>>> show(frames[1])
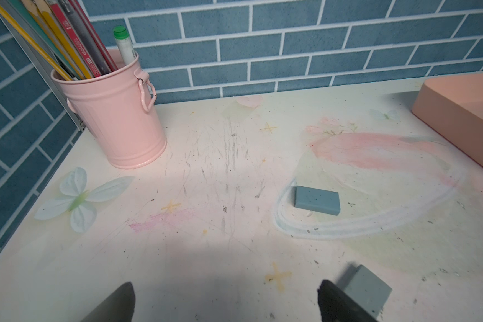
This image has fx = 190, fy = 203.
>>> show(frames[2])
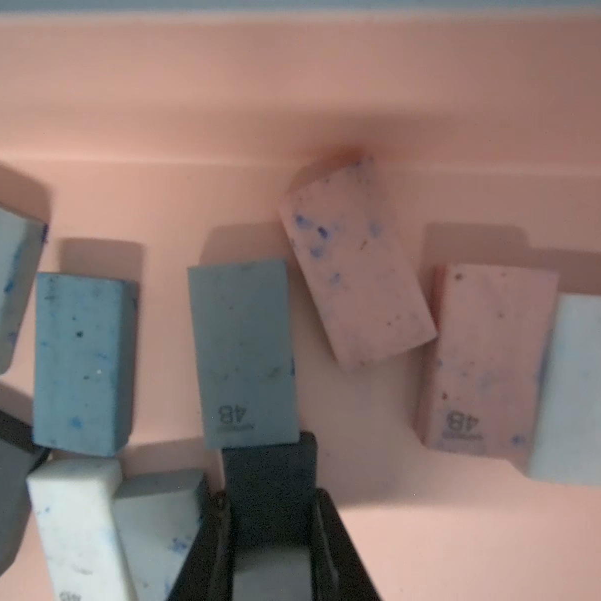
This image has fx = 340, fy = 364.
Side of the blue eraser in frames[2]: left.
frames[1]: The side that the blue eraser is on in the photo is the right.
